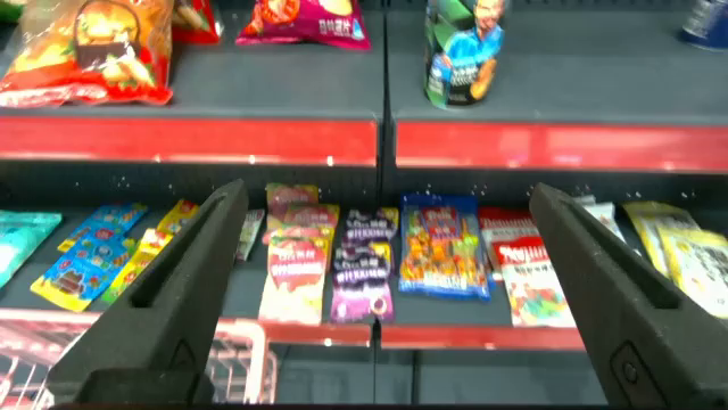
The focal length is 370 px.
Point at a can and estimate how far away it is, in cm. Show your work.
Pixel: (463, 32)
Endpoints: (426, 53), (498, 54)
Size in pixels = √((498 − 426)² + (54 − 53)²) = 72 px
True size ≈ 6.1 cm
Depth = focal length × true size ÷ size in pixels = 370 × 6.1 ÷ 72 = 31.3 cm
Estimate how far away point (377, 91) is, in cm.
35.9
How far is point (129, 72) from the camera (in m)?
0.350
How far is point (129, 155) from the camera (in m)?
0.362
